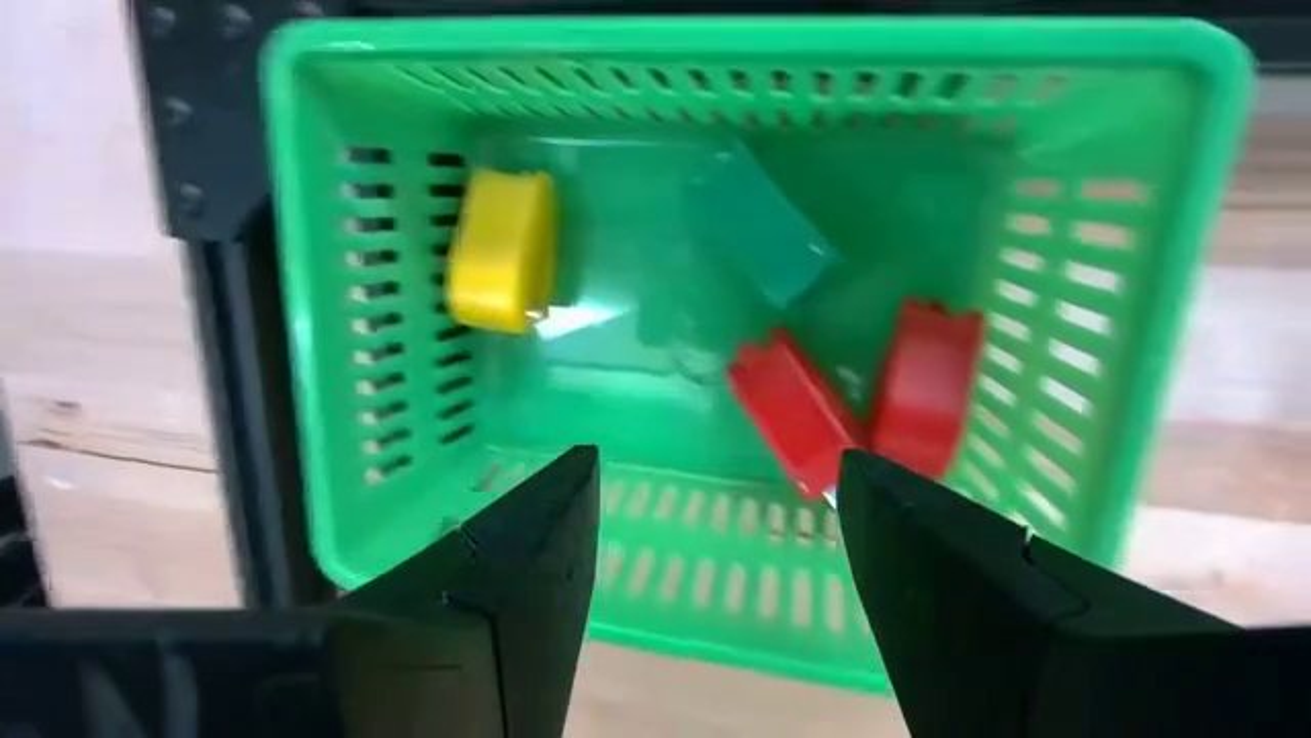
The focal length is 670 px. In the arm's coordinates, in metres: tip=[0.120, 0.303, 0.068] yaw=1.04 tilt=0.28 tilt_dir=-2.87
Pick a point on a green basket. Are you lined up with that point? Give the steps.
Green basket: at (1148, 247)
Going straight down, the gripper lands at: (746, 425)
Error right in the picture ~ 0.061 m
Error up in the picture ~ 0.040 m
Picture right, in the arm's axes = (cos(yaw), sin(yaw)) = (cos(1.04), sin(1.04)) = (0.506, 0.862)
Picture up, in the arm's axes = (-sin(yaw), cos(yaw)) = (-0.862, 0.506)
Move = error right * picture right + error up * picture up = 0.061 * (0.506, 0.862) + 0.040 * (-0.862, 0.506) = (-0.004, 0.073) m
New position = tip + move = (0.120, 0.303) + (-0.004, 0.073) = (0.116, 0.376) m
Distance to move = sqrt((-0.004)**2 + 0.073**2) = 0.073 m
Lined up (within 0.02 m)? 0.073 >= 0.02, so no
